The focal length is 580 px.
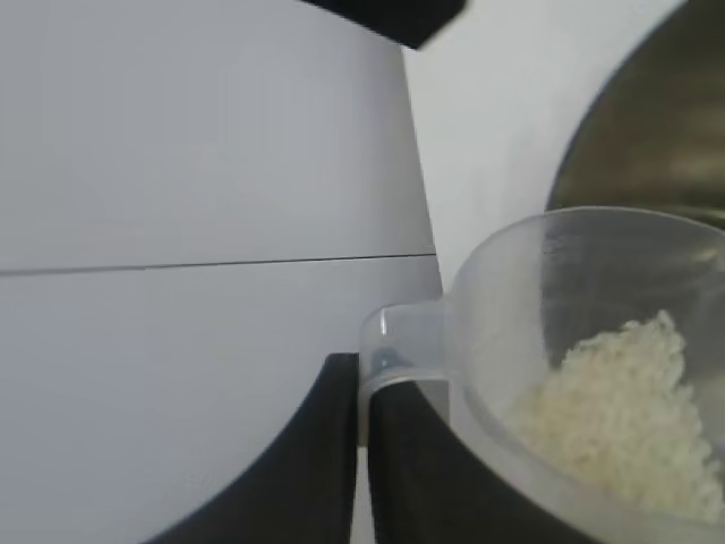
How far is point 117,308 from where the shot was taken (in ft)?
1.497

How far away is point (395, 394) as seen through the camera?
0.099 metres

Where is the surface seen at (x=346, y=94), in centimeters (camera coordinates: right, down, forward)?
(-2.5, -17.4, 62.8)

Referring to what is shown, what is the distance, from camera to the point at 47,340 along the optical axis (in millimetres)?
428

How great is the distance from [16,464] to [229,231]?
0.233 metres

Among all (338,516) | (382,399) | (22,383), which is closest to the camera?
(338,516)

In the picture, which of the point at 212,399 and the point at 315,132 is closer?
the point at 212,399

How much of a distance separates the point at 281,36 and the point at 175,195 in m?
0.214

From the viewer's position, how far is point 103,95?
19.33 inches

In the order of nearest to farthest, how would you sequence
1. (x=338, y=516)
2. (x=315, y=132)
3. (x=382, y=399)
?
1. (x=338, y=516)
2. (x=382, y=399)
3. (x=315, y=132)

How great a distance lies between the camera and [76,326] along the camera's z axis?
0.439m

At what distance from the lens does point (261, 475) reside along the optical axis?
0.249 ft

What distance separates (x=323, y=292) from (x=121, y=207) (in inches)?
7.30

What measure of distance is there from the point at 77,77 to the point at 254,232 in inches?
7.48

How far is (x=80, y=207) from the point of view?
18.25 inches

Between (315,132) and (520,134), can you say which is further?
(315,132)

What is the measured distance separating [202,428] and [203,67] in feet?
1.066

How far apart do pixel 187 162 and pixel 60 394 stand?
0.215 metres

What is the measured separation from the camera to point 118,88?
500 millimetres

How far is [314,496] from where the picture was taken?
0.070 meters

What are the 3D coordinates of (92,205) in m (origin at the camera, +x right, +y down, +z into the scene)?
(-0.221, -0.041, 0.469)

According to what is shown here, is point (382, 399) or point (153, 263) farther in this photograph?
point (153, 263)

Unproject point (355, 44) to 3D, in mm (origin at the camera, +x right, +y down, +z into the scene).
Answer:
(-16, -235, 651)
